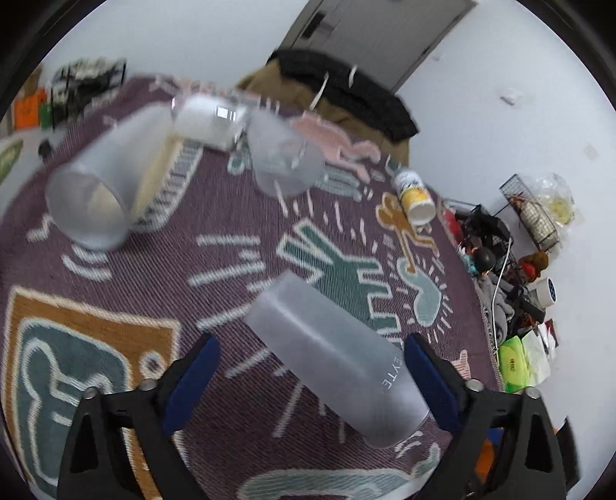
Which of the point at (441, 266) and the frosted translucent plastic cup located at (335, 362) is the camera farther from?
Looking at the point at (441, 266) and the frosted translucent plastic cup located at (335, 362), the one further back is the point at (441, 266).

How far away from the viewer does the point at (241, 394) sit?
The distance from the camera to the point at (241, 394) is 0.157 metres.

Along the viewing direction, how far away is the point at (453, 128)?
The camera sees the point at (453, 128) at a depth of 0.920 metres.

